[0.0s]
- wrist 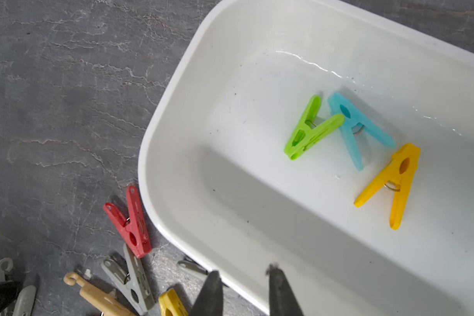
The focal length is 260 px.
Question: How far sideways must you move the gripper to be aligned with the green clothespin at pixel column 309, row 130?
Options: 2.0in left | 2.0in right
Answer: 2.0in right

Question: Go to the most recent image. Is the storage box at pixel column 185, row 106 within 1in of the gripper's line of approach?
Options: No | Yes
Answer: No

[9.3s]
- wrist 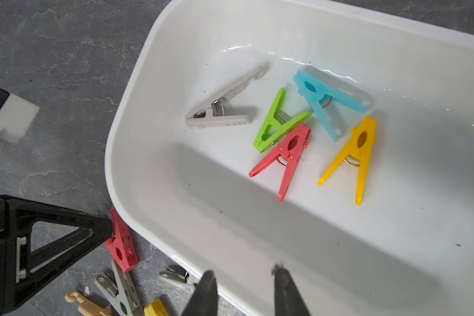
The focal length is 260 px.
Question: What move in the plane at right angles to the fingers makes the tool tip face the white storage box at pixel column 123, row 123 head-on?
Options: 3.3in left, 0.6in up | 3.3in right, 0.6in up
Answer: 3.3in left, 0.6in up

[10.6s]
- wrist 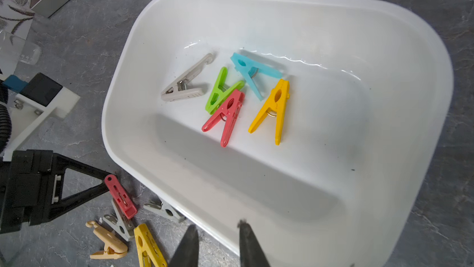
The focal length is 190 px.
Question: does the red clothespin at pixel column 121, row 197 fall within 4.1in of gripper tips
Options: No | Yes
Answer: No

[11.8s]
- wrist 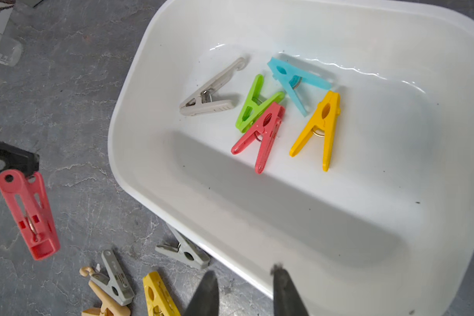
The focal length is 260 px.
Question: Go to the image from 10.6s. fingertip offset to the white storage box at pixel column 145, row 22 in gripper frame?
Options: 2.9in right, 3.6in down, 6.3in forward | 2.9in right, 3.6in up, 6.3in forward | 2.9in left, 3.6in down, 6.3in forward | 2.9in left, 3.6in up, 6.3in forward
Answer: 2.9in left, 3.6in up, 6.3in forward

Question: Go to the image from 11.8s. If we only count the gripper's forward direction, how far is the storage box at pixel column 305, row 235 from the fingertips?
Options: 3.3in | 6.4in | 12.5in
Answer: 3.3in

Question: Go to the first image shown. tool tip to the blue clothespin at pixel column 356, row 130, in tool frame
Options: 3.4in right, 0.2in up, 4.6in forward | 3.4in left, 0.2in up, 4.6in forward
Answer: 3.4in right, 0.2in up, 4.6in forward

